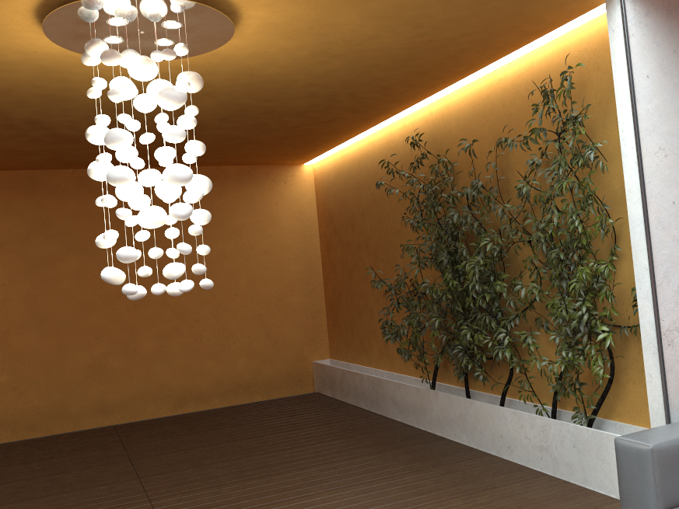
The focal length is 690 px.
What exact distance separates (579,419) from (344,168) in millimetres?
4521

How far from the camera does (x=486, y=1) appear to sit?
155 inches

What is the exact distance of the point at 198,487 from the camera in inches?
206

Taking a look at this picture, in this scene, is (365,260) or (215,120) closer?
(215,120)

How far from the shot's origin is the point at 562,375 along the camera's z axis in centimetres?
482

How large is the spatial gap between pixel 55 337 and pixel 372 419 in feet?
12.2

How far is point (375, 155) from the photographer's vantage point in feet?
24.4

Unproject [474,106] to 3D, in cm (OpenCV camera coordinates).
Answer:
(111, -122, 567)

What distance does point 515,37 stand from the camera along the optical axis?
462cm

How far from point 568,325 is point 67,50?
356 cm

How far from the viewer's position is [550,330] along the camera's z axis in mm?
4817

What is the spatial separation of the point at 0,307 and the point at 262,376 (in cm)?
313

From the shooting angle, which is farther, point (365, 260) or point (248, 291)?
point (248, 291)

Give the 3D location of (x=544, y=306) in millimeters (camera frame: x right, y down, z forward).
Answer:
(1501, 382, 5045)

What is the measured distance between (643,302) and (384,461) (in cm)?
248

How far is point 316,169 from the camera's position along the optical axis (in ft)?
29.8

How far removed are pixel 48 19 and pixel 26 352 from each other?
5259 mm

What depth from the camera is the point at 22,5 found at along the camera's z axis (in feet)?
11.3

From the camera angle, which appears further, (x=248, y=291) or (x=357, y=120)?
(x=248, y=291)

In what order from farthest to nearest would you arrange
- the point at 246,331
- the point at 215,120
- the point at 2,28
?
the point at 246,331 > the point at 215,120 > the point at 2,28

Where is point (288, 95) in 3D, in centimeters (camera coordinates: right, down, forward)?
(-42, -130, 563)

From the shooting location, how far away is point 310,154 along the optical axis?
332 inches

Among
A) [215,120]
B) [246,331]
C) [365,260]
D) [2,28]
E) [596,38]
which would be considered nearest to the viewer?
[2,28]
